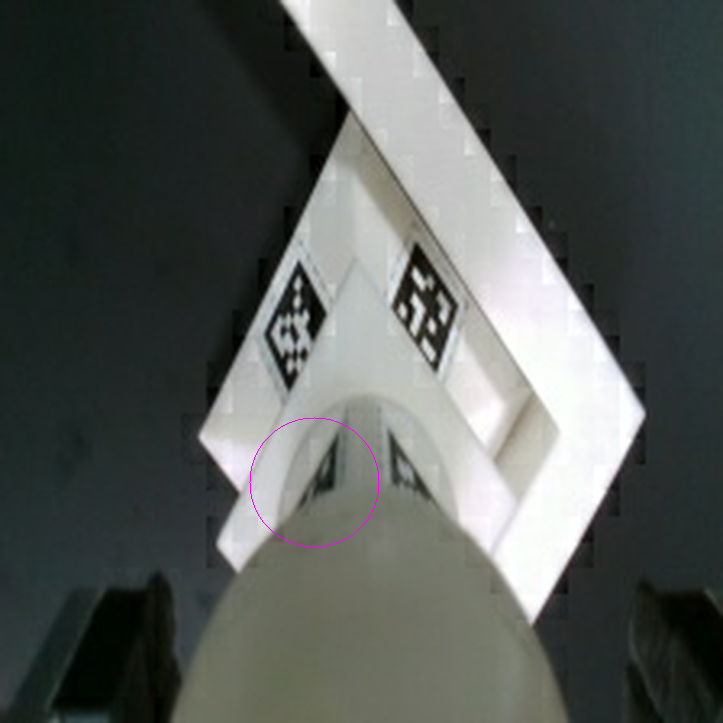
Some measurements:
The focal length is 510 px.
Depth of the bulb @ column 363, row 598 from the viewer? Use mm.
68 mm.
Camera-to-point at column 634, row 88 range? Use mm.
182 mm.
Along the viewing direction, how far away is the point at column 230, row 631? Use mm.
71 mm.
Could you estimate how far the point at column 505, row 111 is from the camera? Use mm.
182 mm.
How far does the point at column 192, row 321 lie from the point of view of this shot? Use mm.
191 mm.
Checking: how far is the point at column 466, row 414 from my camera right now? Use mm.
181 mm.
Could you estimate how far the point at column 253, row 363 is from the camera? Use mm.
181 mm.
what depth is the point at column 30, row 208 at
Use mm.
184 mm.
